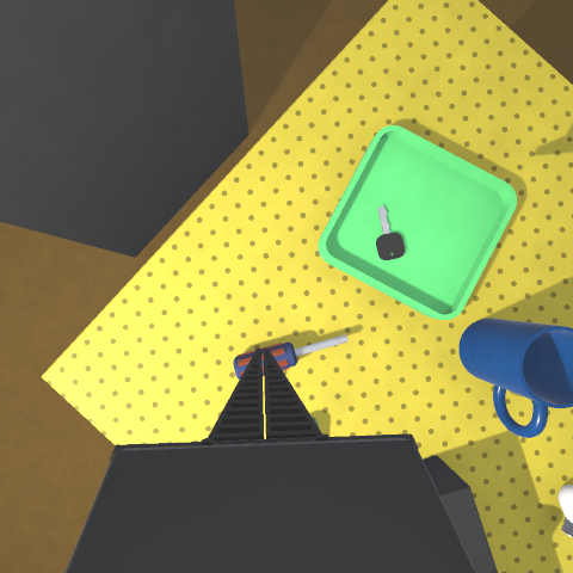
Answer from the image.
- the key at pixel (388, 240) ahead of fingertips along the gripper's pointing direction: 19.9cm
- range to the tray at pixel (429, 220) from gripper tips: 27.6cm
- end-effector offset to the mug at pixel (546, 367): 26.6cm to the right, 11.4cm down, 10.7cm forward
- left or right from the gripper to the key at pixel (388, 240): right
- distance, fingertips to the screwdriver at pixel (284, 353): 17.2cm
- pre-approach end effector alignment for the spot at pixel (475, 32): 23.4cm to the right, 16.8cm up
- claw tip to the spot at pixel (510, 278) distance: 32.5cm
